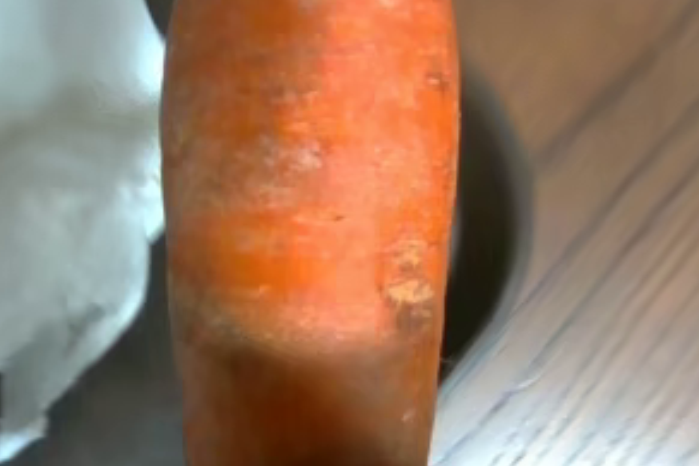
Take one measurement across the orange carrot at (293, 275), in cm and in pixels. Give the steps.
True span ≈ 2.7 cm
Endpoints: (171, 275), (445, 275)
Span in the image = 445 - 171 = 274 px
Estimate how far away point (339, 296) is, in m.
0.07
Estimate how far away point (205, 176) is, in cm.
7.3
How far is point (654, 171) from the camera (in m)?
0.20
